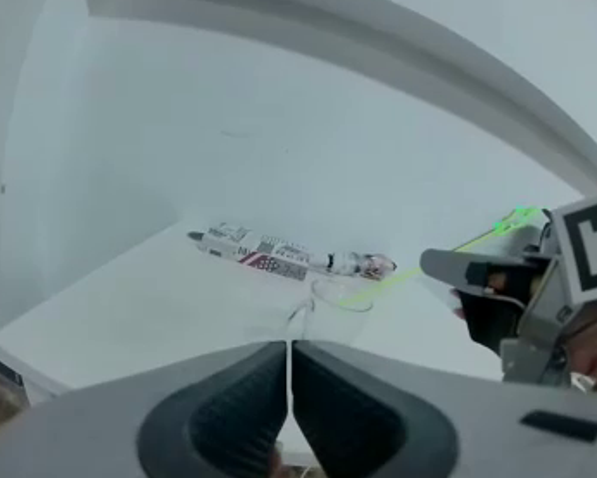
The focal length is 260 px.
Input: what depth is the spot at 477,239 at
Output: 0.848 metres
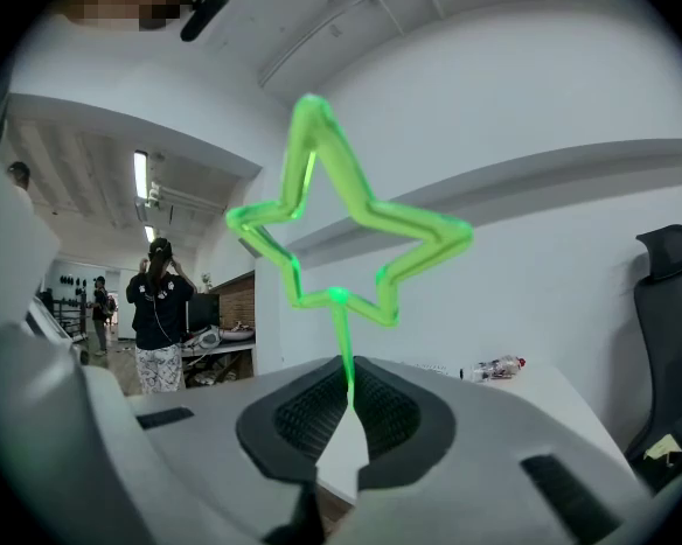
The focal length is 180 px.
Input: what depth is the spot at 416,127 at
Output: 0.614 metres
